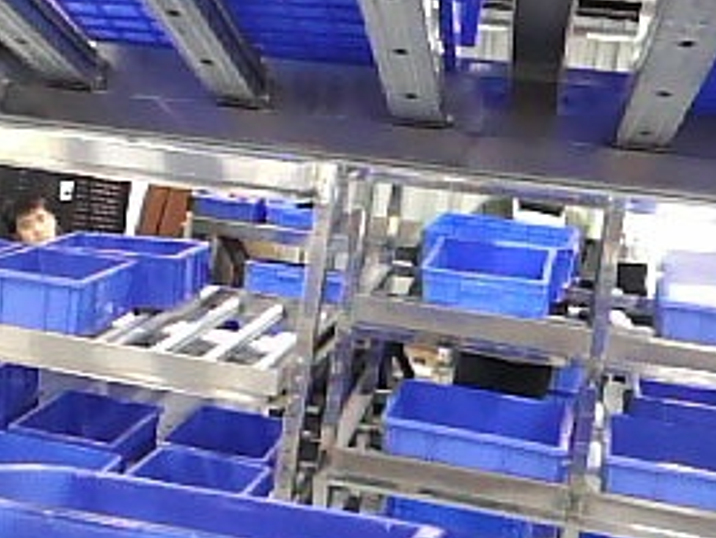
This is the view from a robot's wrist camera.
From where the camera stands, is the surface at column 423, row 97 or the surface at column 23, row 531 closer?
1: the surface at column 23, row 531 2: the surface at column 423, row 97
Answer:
1
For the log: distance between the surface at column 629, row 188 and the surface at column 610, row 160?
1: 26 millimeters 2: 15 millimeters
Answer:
1
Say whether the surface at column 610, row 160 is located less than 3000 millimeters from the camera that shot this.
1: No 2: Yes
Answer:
2
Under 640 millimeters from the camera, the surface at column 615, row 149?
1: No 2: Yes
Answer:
1
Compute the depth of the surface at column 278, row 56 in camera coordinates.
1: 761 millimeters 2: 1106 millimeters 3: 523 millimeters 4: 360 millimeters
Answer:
2
